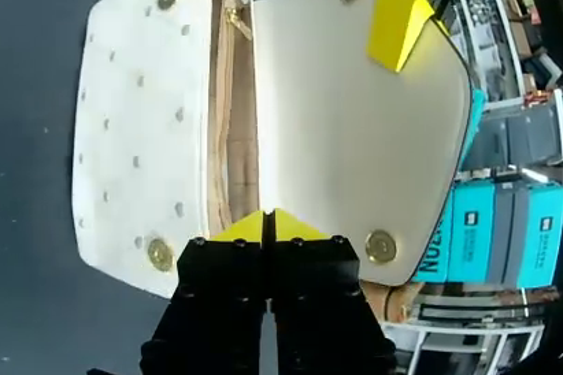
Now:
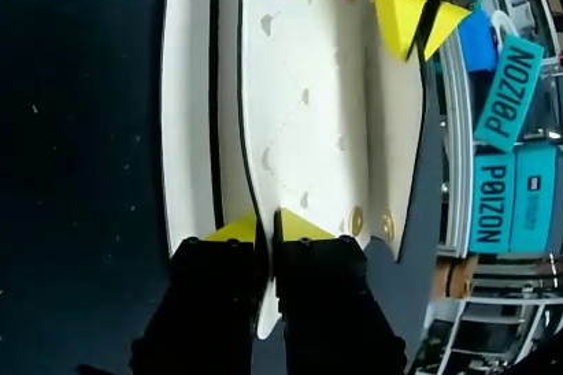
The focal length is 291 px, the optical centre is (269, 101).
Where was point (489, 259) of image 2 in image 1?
[452, 291]
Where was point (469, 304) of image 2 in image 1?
[429, 334]
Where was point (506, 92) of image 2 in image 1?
hidden
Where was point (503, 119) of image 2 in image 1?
hidden
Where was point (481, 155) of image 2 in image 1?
hidden
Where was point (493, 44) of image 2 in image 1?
hidden
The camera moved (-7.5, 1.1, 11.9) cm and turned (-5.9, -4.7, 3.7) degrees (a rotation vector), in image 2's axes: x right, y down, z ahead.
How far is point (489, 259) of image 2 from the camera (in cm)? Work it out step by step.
Match in image 1: (452, 291)
Lens distortion: too large to triangulate
Depth ≈ 192.3 cm
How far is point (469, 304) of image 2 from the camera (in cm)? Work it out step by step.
Match in image 1: (429, 334)
Lens distortion: too large to triangulate
Depth ≈ 178.3 cm
